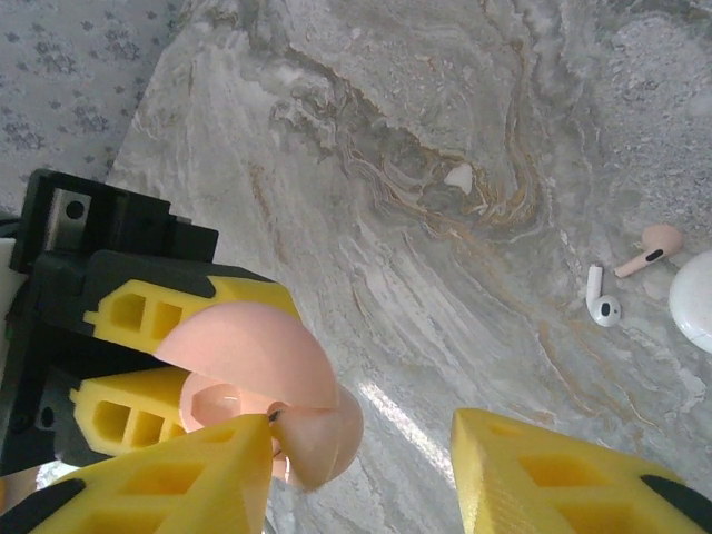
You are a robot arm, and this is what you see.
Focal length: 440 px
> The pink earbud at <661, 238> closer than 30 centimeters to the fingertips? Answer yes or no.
yes
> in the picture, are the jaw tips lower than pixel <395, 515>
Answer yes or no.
no
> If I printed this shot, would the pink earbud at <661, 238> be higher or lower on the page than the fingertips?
higher
